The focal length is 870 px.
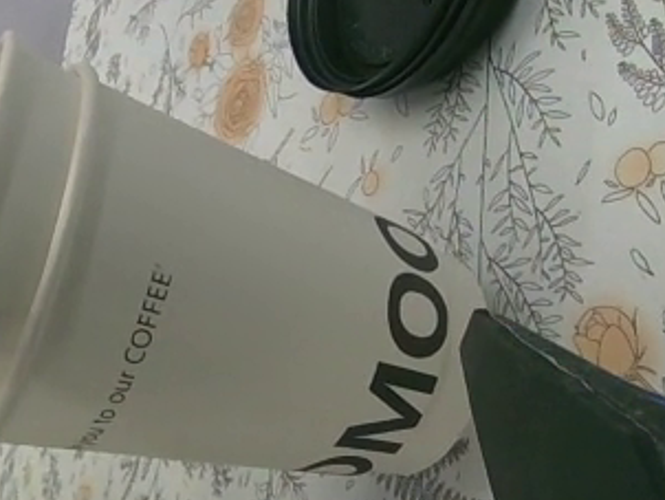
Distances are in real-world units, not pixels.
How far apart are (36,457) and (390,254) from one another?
0.34 m

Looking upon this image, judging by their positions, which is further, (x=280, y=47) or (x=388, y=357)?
(x=280, y=47)

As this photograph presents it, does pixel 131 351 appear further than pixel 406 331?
No

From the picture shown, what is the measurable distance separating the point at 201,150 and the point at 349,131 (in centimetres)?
14.1

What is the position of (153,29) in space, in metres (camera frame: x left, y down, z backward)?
(0.098, -0.121, -0.463)

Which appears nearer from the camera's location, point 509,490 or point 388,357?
point 509,490

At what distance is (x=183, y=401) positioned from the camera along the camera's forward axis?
0.17 meters

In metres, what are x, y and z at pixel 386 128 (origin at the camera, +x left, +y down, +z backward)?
(-0.018, -0.042, -0.301)

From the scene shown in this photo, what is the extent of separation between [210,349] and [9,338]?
0.04 m

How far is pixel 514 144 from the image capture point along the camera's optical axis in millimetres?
258

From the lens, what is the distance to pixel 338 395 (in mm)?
193

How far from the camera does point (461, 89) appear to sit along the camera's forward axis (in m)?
0.28

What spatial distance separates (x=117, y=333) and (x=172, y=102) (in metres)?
0.29

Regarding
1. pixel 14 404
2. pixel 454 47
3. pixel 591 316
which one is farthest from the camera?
pixel 454 47

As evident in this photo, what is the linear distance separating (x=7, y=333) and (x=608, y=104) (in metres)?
0.17

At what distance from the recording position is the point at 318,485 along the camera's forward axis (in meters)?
0.29

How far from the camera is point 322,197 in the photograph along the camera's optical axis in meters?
0.20

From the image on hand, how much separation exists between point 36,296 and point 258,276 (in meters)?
0.05

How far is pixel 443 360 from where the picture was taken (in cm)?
20.8

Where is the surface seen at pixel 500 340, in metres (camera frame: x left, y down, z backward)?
(-0.026, 0.014, -0.140)

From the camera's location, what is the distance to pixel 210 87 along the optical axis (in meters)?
0.40

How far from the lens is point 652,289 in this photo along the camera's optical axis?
21.7 centimetres

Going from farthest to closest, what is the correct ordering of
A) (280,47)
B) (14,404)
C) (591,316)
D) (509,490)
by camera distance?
(280,47)
(591,316)
(14,404)
(509,490)
